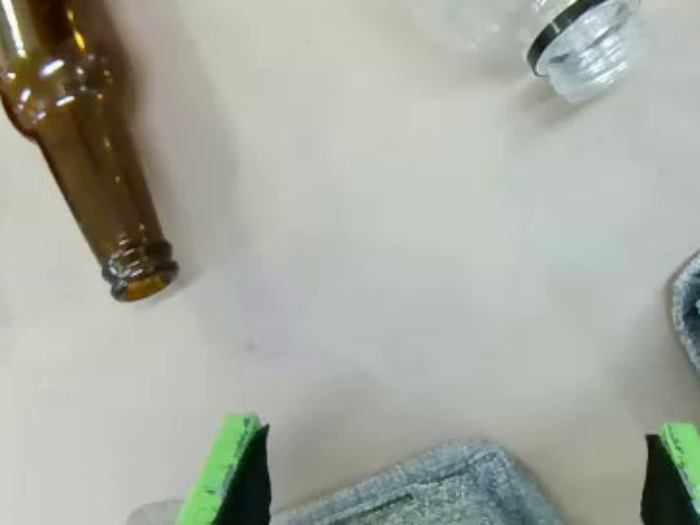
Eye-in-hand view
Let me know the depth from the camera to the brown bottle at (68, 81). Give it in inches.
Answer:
9.3in
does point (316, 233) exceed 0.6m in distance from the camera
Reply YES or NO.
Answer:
NO
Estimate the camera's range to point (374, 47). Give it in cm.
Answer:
25.6cm
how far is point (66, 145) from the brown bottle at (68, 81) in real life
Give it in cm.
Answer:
2.4cm
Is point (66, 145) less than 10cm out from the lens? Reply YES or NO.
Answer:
NO
